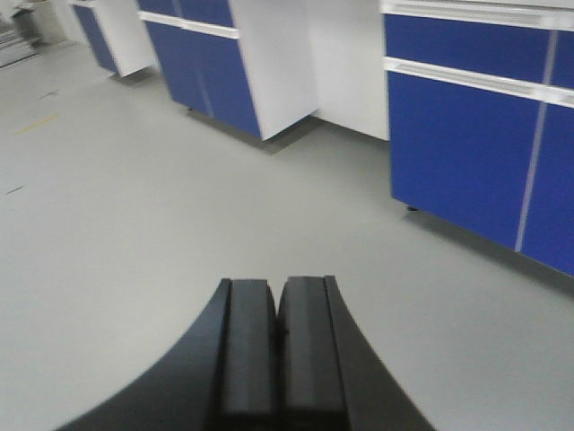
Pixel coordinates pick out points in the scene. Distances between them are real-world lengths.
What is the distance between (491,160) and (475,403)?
1.759 ft

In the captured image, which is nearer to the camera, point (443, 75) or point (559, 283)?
point (443, 75)

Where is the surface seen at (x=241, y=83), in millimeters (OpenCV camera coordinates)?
(-139, -442, 1752)

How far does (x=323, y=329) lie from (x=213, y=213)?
157.2 centimetres

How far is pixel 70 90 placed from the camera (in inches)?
120.61

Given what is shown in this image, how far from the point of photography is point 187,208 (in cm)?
169.9

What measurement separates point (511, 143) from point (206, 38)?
4.048 feet

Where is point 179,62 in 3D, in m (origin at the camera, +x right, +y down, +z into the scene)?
(-0.452, -0.621, 2.068)

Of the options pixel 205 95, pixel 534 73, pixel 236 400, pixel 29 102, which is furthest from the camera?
pixel 29 102

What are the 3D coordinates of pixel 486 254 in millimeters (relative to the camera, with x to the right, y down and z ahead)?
(591, 166, 1256)

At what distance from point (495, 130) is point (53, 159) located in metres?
2.053

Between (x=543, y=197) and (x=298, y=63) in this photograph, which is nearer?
(x=543, y=197)

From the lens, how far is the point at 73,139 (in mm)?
2407

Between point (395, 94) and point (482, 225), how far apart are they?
1.346 ft

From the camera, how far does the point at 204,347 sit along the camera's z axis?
0.295ft

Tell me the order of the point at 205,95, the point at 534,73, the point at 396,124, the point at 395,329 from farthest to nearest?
the point at 205,95 → the point at 396,124 → the point at 395,329 → the point at 534,73

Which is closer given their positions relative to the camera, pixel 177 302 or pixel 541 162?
pixel 541 162

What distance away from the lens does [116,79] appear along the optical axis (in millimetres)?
3085

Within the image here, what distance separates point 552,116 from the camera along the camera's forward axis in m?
0.868

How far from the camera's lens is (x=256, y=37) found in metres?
1.630

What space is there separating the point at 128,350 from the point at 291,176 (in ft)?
2.848

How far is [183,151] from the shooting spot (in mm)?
2079

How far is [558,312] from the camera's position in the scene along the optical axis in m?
1.073
